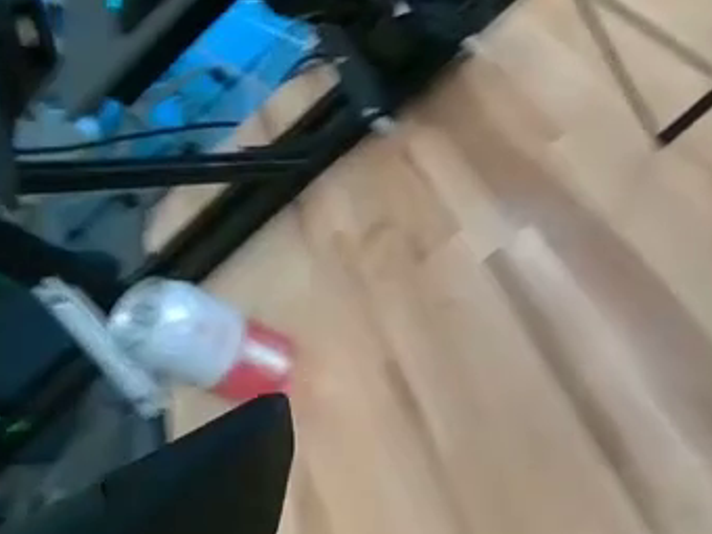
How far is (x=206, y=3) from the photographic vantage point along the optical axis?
979mm

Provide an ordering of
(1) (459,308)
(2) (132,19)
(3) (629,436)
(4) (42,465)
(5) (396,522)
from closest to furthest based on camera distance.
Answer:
1. (3) (629,436)
2. (5) (396,522)
3. (1) (459,308)
4. (4) (42,465)
5. (2) (132,19)

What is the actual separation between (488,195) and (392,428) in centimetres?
18.6

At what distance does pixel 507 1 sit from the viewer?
0.608 m

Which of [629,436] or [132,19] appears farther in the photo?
[132,19]

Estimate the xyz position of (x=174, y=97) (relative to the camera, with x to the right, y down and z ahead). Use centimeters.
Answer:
(-76.6, -73.8, 322.2)

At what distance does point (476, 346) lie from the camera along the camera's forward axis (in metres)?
0.450

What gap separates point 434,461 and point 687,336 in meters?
0.177

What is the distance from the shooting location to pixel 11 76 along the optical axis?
13.83 inches

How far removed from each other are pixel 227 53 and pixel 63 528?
10.213 feet

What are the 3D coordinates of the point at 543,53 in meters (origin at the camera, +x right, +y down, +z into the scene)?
(0.154, -0.175, 0.546)

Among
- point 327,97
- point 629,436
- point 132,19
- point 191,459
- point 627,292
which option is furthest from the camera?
point 132,19

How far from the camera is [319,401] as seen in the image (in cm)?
52.6

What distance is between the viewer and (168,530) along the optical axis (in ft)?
0.242

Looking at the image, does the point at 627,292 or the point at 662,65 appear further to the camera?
the point at 662,65

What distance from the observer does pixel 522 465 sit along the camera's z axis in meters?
0.384

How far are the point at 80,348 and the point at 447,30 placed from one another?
0.501 meters

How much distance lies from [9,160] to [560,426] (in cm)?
30.5

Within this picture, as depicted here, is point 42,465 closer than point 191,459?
No

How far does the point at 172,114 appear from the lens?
322.0cm

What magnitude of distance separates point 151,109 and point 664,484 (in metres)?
3.178

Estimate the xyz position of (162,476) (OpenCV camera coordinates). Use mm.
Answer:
(-21, 23, 79)

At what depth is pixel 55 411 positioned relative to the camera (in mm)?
787
